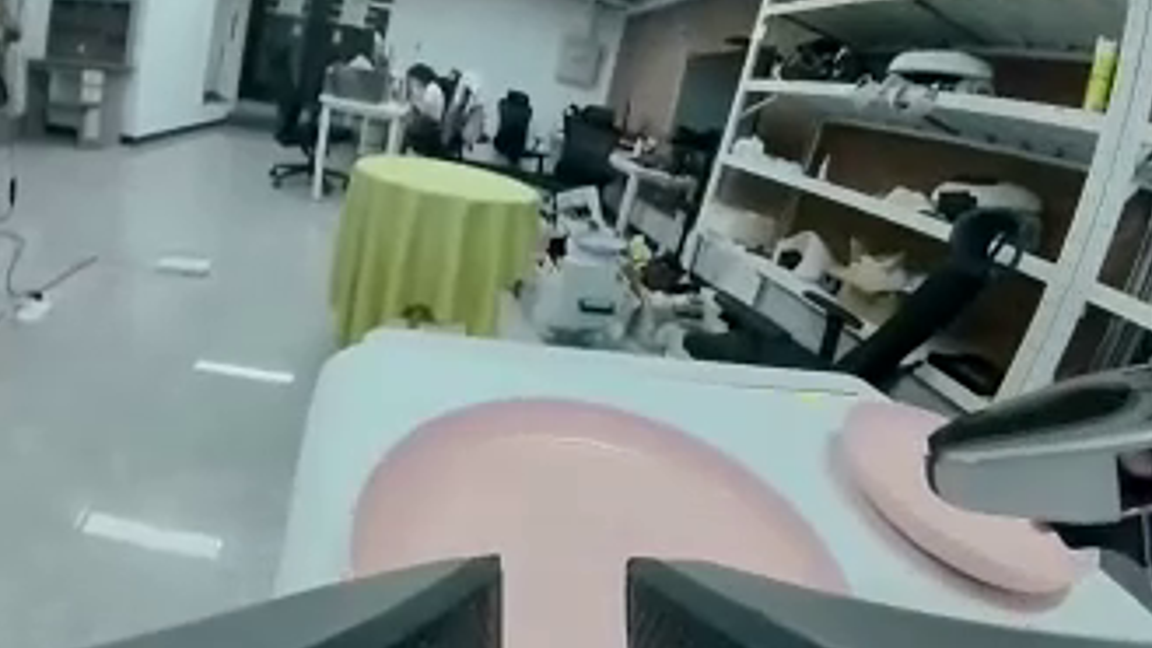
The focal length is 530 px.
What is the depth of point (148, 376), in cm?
138.4
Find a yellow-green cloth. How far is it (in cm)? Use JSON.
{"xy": [439, 243], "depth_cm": 145.4}
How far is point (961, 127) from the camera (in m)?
1.84
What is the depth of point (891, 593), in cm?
27.7
